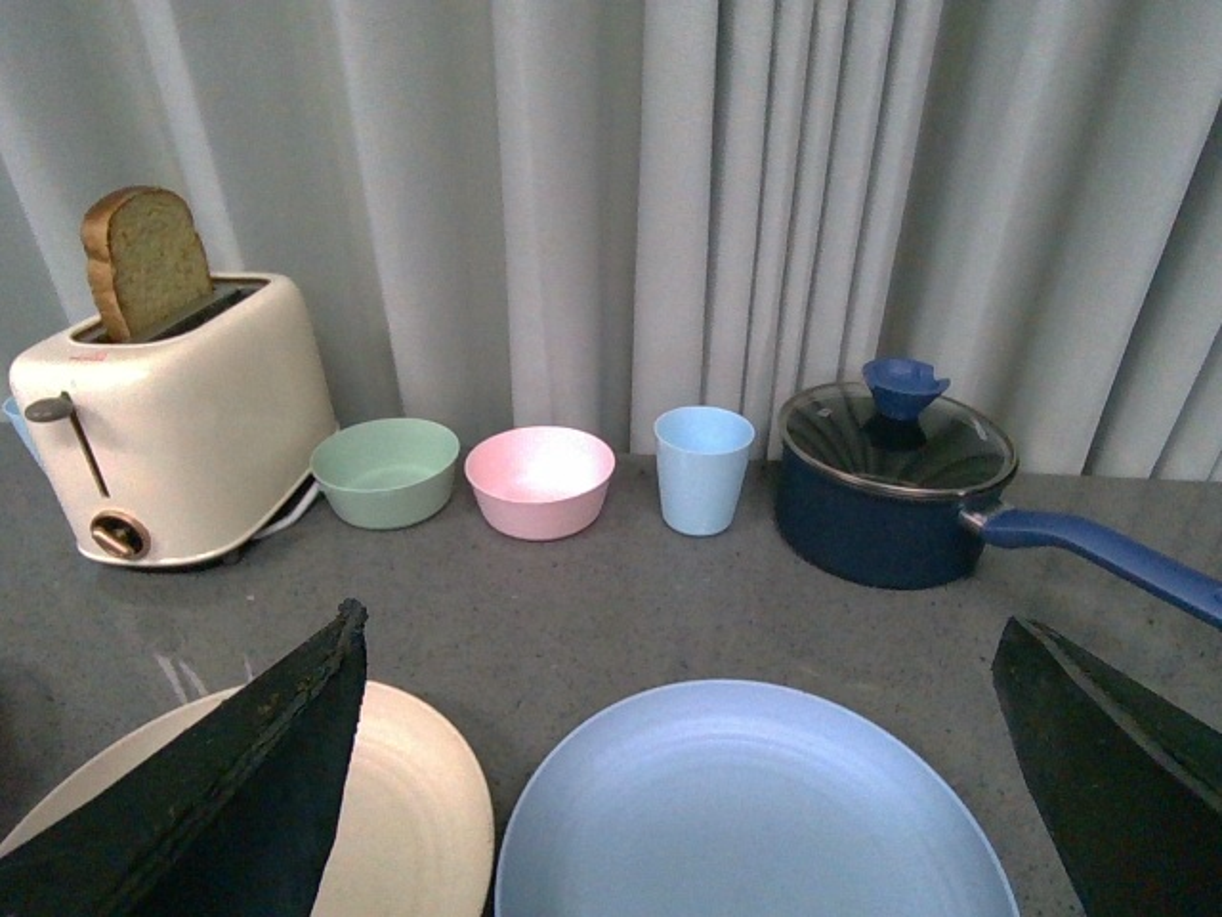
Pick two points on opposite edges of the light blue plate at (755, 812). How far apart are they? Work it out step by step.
Real size ≈ 21.2 cm
Edge pixels: (518, 798), (961, 798)
Apparent size = 961 − 518 = 443 px
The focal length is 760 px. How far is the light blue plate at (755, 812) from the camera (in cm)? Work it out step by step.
Depth = focal length × real size ÷ apparent size = 760 × 21.2 ÷ 443 = 36.4 cm
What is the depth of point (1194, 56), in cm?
49.5
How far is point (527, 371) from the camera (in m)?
0.661
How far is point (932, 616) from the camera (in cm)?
50.9
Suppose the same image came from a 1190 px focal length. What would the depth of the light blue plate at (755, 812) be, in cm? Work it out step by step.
Depth = focal length × real size ÷ apparent size = 1190 × 21.2 ÷ 443 = 56.9 cm
